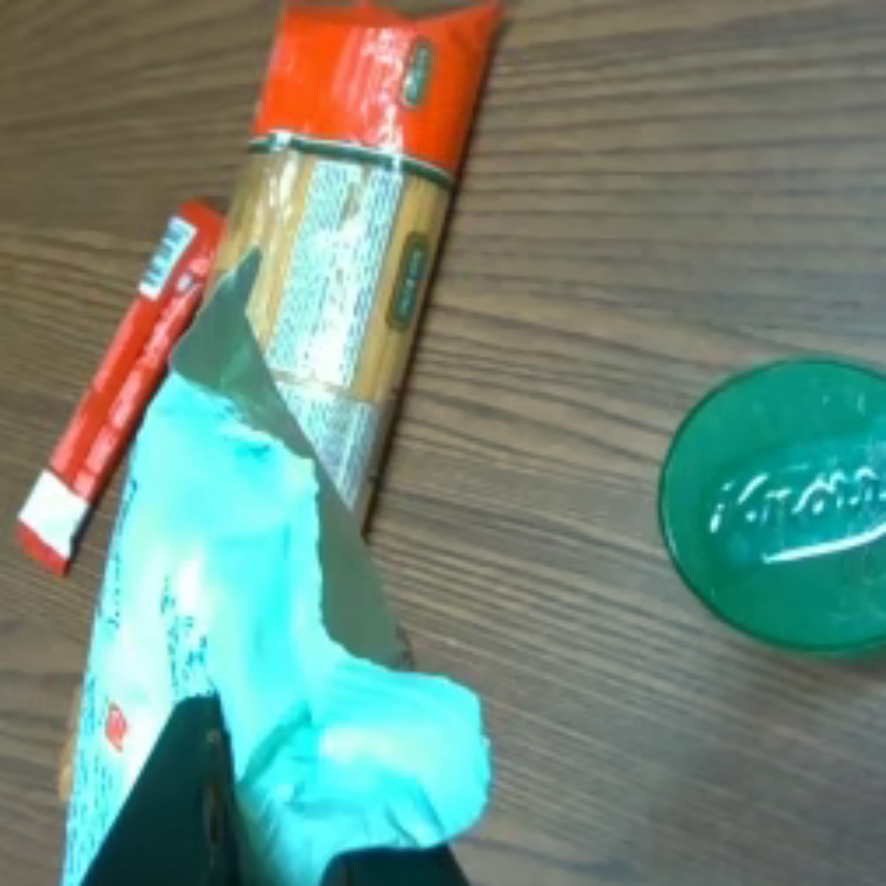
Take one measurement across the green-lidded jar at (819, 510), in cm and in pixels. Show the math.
Real size ≈ 6.3 cm
Endpoints: (819, 362), (819, 653)
Apparent size = 653 - 362 = 291 px
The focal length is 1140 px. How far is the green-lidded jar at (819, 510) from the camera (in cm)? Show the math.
Depth = focal length * real size / apparent size = 1140 * 6.3 / 291 = 24.7 cm
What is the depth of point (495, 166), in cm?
39.6
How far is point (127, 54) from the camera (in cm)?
50.2
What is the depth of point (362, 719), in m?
0.084
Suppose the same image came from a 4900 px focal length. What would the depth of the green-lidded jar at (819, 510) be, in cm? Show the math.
Depth = focal length * real size / apparent size = 4900 * 6.3 / 291 = 106.1 cm
